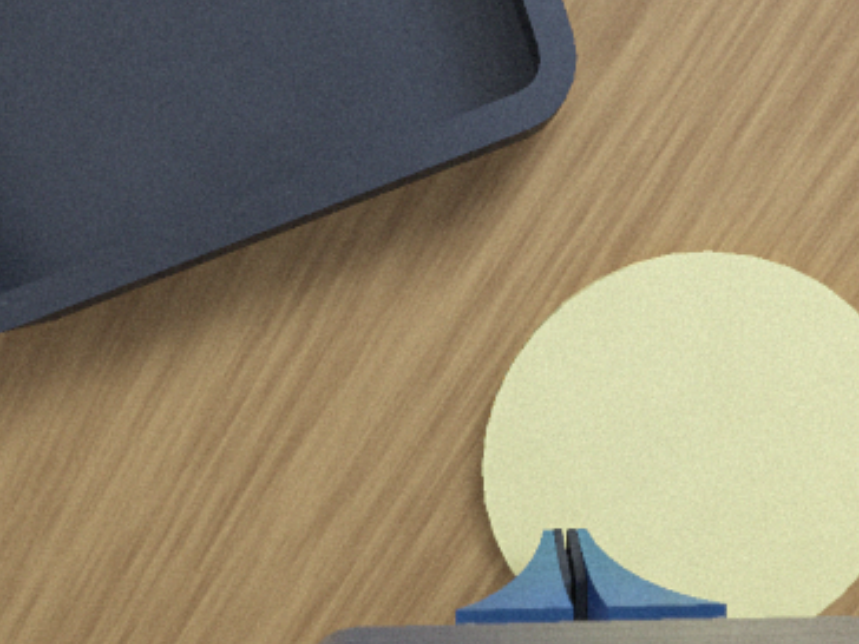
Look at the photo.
<question>Please report the up or down distance, in the wrist camera image, between the gripper's pointing line and the tray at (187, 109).</question>
<answer>up by 9.3 cm</answer>
<question>How far must I push the gripper forward so the fingertips line up with the coaster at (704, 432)?</question>
<answer>1.4 cm</answer>
<question>For the surface at (626, 227), what's the left/right correction for the gripper?</question>
<answer>right by 1.3 cm</answer>
